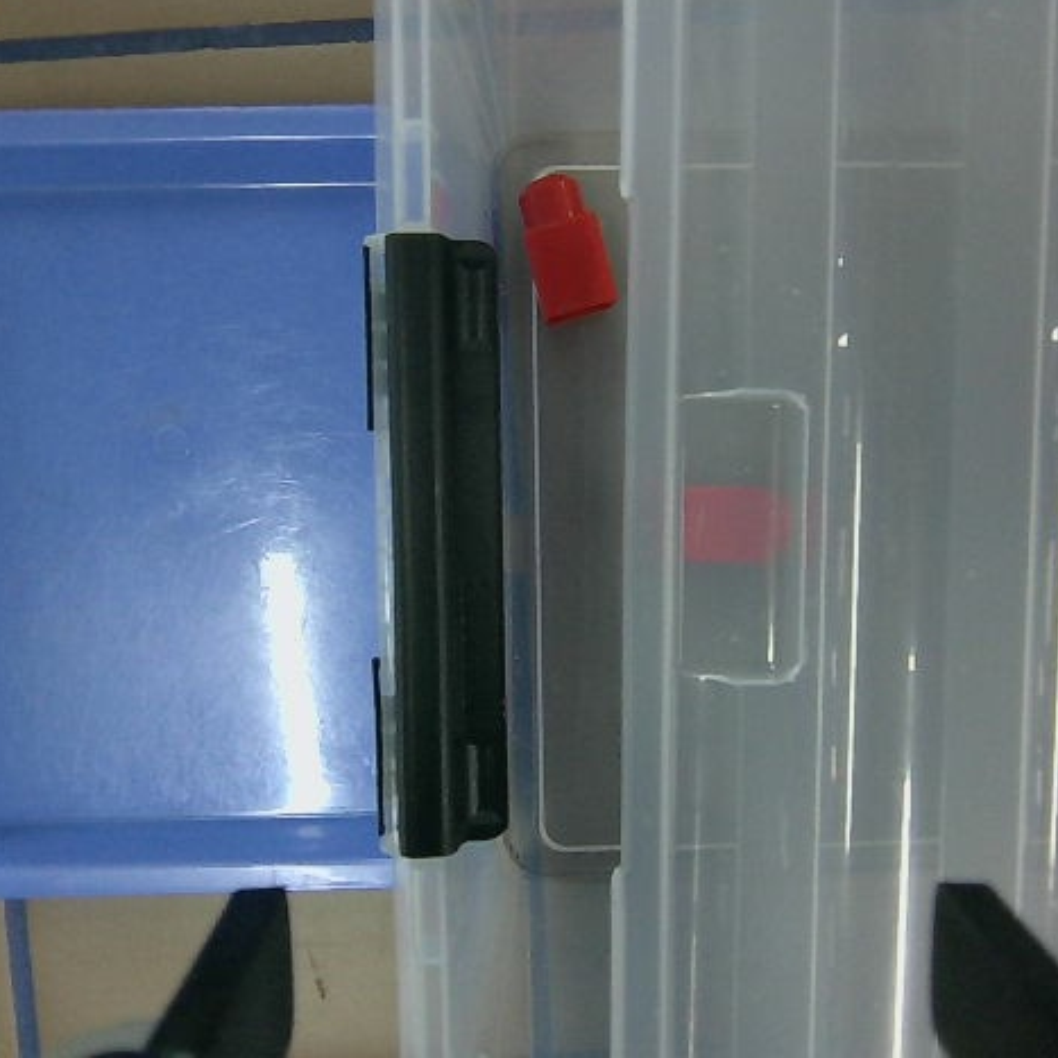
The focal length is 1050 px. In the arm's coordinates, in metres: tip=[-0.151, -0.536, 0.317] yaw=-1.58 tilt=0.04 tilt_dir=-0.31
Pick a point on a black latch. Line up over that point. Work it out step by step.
Black latch: at (442, 334)
Going straight down, the gripper lands at: (555, 599)
Error right in the image ≈ -0.036 m
Error up in the image ≈ 0.102 m
Image right, in the arm's axes = (cos(yaw), sin(yaw)) = (cos(-1.58), sin(-1.58)) = (-0.009, -1.000)
Image up, in the arm's axes = (-sin(yaw), cos(yaw)) = (1.000, -0.009)
Move = error right × image right + error up × image up = -0.036 × (-0.009, -1.000) + 0.102 × (1.000, -0.009) = (0.102, 0.035) m
New position = tip + move = (-0.151, -0.536) + (0.102, 0.035) = (-0.049, -0.501) m
Length of the move = √(0.102² + 0.035²) = 0.108 m
Lined up before the move (within 0.02 m)? 0.108 ≥ 0.02, so no
